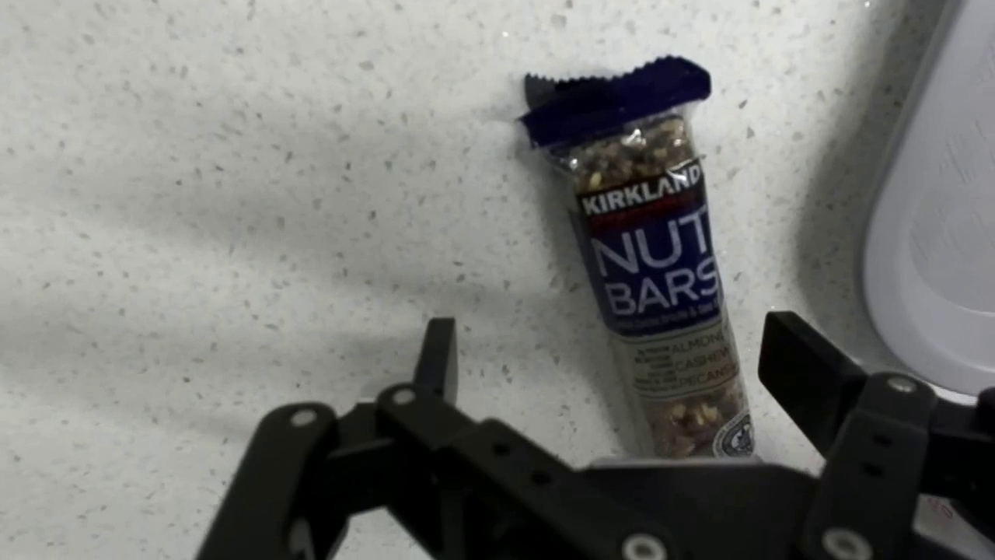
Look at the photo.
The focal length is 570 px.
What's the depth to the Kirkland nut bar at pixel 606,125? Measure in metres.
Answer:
0.138 metres.
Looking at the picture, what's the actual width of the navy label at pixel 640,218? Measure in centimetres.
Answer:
3.3 centimetres.
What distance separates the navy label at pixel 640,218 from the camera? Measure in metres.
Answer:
0.143 metres.
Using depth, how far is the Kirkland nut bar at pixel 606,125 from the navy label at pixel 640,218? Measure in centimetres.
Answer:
2.5 centimetres.
